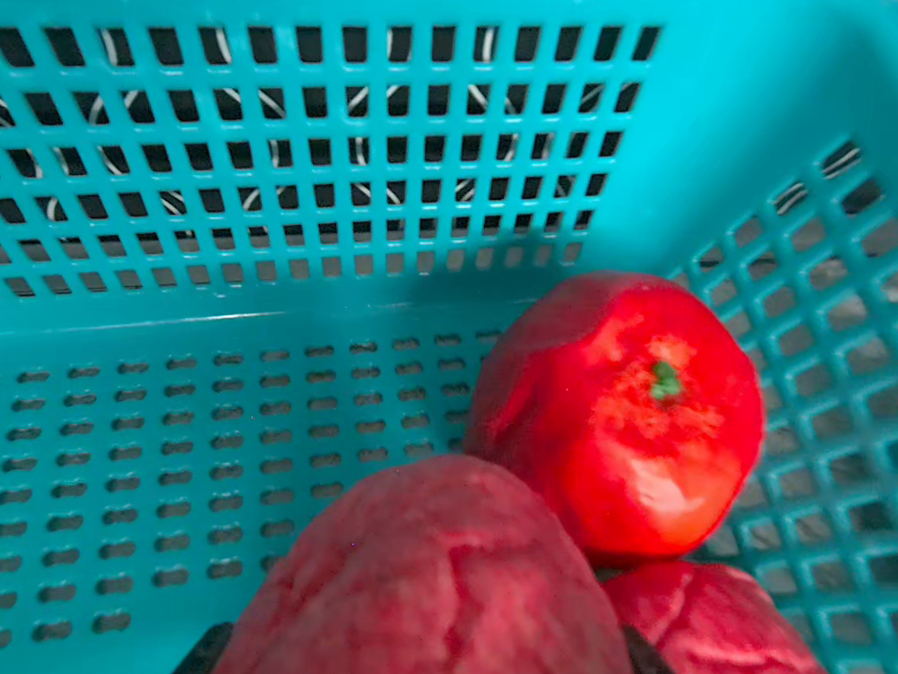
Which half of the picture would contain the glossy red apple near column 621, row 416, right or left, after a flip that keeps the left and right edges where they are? right
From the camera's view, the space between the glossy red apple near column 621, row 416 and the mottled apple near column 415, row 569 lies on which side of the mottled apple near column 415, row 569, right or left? right
